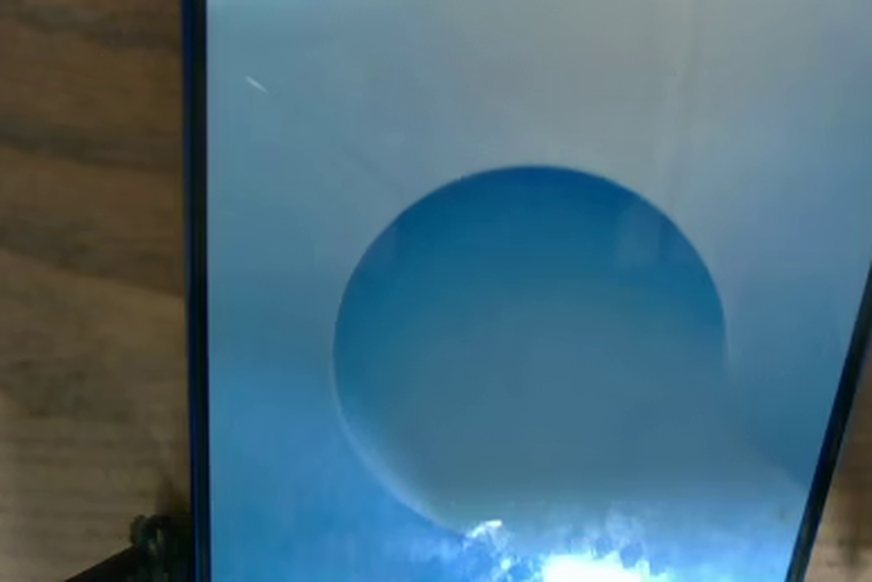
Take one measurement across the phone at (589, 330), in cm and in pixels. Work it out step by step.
Real size ≈ 7.8 cm
Edge pixels: (189, 330), (870, 330)
Apparent size = 870 - 189 = 681 px
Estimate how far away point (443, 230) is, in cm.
7.8
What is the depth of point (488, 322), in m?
0.081
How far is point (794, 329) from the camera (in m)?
0.084
